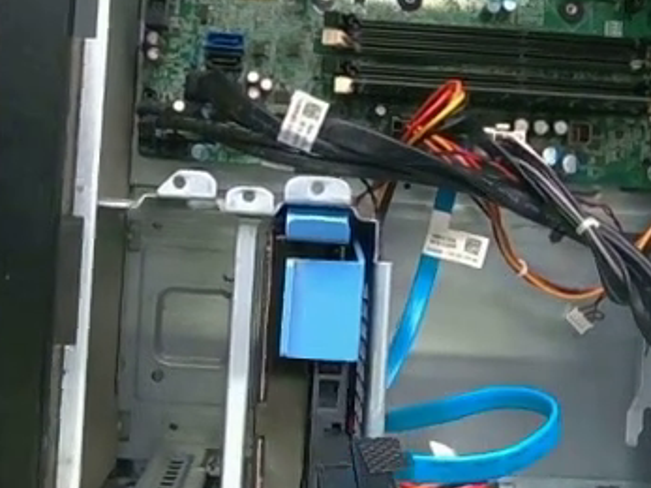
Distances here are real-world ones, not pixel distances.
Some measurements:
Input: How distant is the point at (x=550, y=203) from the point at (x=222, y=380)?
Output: Best guess: 16.9 centimetres.
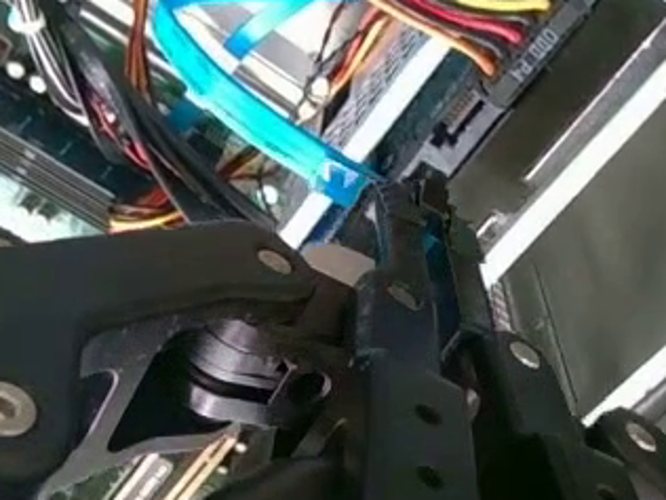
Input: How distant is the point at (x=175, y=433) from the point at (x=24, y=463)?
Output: Best guess: 4.0 centimetres.
